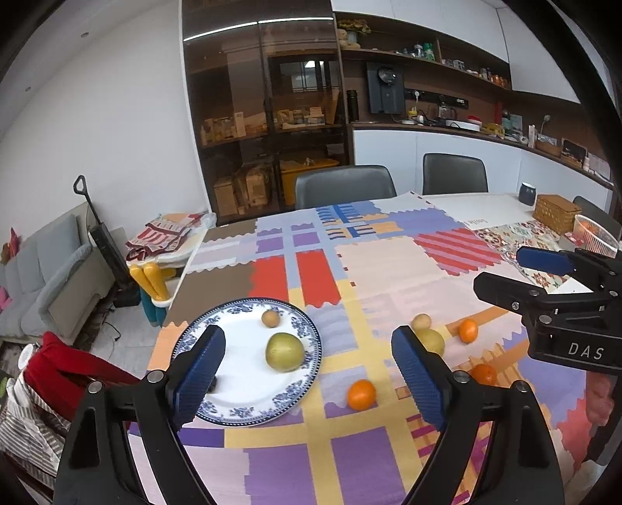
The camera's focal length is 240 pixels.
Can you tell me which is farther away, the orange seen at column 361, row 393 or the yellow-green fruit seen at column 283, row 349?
The yellow-green fruit
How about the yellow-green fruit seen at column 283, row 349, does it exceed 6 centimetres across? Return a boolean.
False
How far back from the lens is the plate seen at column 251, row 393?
25.6 centimetres
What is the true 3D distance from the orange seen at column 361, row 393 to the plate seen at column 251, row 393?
13.2 centimetres
